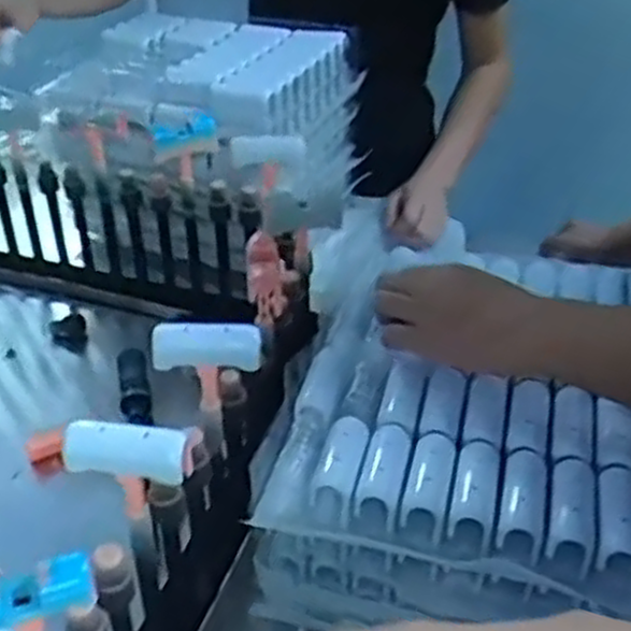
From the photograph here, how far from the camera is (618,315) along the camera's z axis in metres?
0.544

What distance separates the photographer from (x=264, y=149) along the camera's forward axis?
842 millimetres

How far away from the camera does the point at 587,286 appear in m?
0.759

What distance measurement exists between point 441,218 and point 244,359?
0.576 meters

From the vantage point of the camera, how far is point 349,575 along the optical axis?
611mm

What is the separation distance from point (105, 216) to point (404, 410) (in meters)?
0.556

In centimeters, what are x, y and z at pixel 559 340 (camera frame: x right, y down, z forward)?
(15.9, 1.6, 56.2)

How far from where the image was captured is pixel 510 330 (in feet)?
1.922

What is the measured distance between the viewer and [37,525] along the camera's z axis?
4.147 ft

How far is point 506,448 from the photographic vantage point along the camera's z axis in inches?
23.90

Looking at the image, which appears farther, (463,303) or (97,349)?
(97,349)

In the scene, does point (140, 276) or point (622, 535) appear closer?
point (622, 535)

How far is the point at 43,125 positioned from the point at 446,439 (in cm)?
65.4

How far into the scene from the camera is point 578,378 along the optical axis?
56.7 cm

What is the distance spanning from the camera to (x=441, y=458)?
0.597m

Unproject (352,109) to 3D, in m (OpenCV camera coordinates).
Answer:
(0.046, -0.264, 1.101)

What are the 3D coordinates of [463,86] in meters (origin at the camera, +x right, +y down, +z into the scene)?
(0.221, -0.341, 1.288)

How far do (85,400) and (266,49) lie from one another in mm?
541

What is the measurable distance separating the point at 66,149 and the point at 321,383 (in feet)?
1.822

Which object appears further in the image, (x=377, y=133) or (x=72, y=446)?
(x=377, y=133)

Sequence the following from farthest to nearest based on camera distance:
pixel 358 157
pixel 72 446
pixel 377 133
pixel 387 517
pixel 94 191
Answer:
1. pixel 377 133
2. pixel 358 157
3. pixel 94 191
4. pixel 387 517
5. pixel 72 446

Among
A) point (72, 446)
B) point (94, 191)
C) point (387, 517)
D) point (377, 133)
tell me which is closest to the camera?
point (72, 446)

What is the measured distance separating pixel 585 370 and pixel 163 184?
0.587 metres
